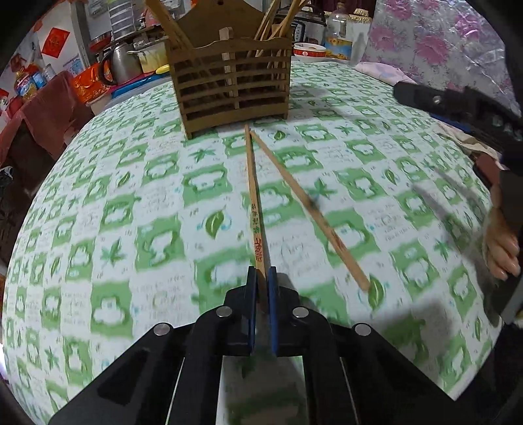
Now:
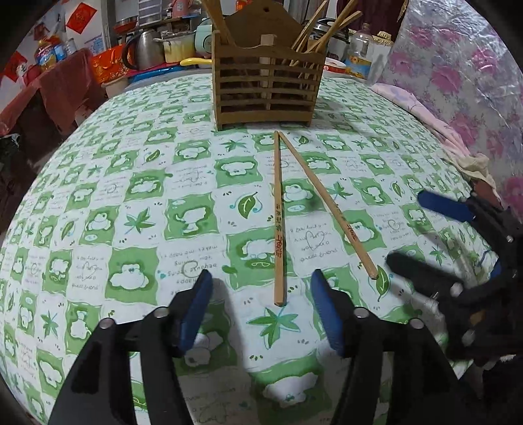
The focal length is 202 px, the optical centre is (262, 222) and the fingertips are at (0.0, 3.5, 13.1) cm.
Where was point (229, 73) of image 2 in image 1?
[188, 77]
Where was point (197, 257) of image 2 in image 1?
[166, 288]
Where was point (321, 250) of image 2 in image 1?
[300, 266]
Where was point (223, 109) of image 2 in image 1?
[189, 116]
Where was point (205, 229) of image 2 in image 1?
[172, 256]
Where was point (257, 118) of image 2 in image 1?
[228, 119]
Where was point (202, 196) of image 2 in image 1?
[169, 219]
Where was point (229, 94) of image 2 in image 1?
[193, 100]
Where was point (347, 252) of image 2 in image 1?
[331, 264]
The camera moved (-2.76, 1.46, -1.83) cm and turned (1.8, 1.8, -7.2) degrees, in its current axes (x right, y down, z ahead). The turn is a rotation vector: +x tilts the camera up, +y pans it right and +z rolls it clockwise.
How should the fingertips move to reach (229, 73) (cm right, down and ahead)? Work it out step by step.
Same point in image 1: (188, 77)
Lens distortion: too large to triangulate
Depth ≈ 18.5 cm
Right of the camera ≈ -3.9 cm
Down from the camera ≈ -17.5 cm
Offset = (right, down, depth) - fingertips = (-3.9, -17.5, 18.5) - (0.0, 3.5, 13.1) = (-3.9, -21.0, 5.4) cm
Would the fingertips close on that exact spot? no
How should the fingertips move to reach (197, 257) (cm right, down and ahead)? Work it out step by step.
Same point in image 1: (166, 288)
Lens distortion: too large to triangulate
Depth ≈ 13.3 cm
Right of the camera ≈ -4.5 cm
Down from the camera ≈ 2.4 cm
Offset = (right, down, depth) - fingertips = (-4.5, 2.4, 13.3) - (0.0, 3.5, 13.1) = (-4.5, -1.1, 0.2) cm
Would the fingertips close on that exact spot? maybe
